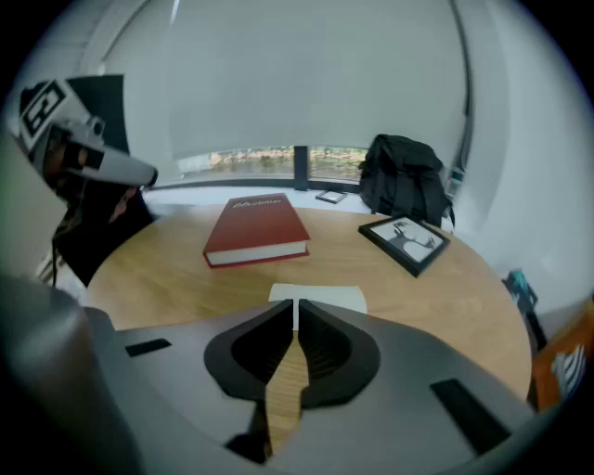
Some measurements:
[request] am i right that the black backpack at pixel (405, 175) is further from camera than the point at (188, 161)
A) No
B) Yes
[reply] A
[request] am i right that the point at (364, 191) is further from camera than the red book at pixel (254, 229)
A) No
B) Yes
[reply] B
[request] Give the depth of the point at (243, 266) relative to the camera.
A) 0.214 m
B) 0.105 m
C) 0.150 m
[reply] A
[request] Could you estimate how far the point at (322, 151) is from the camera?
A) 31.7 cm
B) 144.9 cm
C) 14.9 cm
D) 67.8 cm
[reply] D
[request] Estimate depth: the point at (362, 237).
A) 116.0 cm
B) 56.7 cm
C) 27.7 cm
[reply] C
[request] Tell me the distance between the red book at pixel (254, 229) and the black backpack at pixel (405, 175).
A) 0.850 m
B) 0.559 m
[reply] B
